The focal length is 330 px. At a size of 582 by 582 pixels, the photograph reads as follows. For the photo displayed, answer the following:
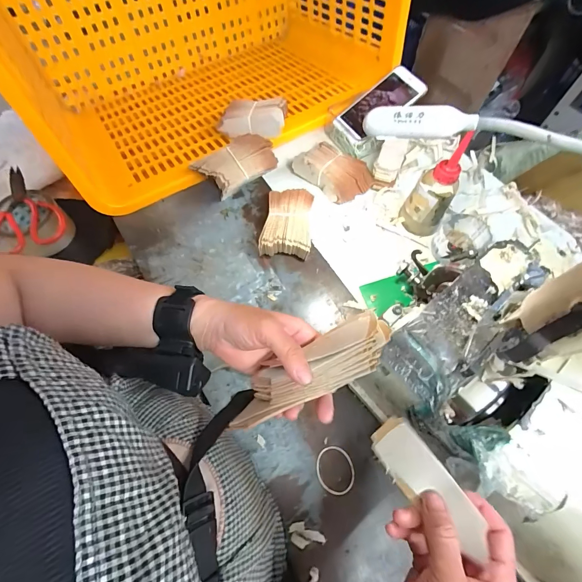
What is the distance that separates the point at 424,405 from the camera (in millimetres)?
320

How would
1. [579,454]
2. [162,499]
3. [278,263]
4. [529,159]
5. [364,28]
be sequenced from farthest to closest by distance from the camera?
[529,159] > [364,28] > [278,263] > [579,454] > [162,499]

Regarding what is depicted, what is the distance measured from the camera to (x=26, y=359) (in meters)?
0.179

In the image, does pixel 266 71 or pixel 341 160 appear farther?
pixel 266 71

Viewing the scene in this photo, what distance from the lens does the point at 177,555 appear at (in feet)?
0.521

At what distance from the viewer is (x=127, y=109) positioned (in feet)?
2.287

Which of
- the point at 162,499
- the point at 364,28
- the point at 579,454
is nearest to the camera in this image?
the point at 162,499

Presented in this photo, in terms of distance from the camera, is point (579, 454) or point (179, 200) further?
point (179, 200)

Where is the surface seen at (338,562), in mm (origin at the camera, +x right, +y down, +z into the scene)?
(53, 298, 356)

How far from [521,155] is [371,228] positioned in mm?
567

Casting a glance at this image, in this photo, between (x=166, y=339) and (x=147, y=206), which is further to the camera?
(x=147, y=206)

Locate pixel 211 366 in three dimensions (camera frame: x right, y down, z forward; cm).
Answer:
(-10.8, 10.3, 44.1)

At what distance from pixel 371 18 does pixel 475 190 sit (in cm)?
37.2

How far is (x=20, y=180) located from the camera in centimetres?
56.6

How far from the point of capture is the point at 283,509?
38.2cm

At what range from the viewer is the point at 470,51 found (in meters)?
1.252

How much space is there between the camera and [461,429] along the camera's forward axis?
0.306 m

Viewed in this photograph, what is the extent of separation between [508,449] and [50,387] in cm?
35.2

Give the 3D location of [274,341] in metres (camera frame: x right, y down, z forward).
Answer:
(-0.013, 0.040, 0.260)

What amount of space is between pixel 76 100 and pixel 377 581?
0.972 metres

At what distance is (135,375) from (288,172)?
1.461 ft

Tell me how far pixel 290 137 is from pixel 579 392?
22.16 inches

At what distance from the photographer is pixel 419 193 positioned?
0.474m
